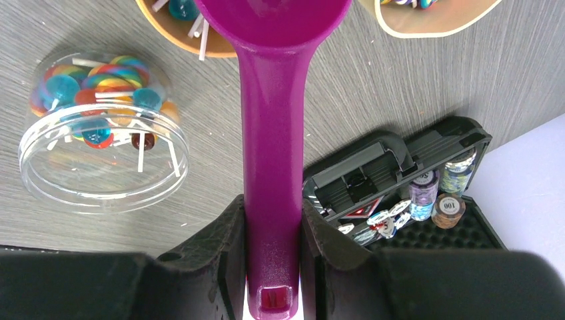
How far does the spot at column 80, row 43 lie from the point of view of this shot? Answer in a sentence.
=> It's 15.8 cm away.
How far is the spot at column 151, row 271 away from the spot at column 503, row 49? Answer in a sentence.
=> That's roughly 38.5 cm.
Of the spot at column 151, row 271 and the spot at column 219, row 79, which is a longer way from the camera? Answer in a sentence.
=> It would be the spot at column 219, row 79.
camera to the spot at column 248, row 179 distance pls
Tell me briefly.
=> Around 10.6 cm.
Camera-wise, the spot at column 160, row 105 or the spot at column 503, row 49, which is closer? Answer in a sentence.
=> The spot at column 160, row 105 is the nearer one.
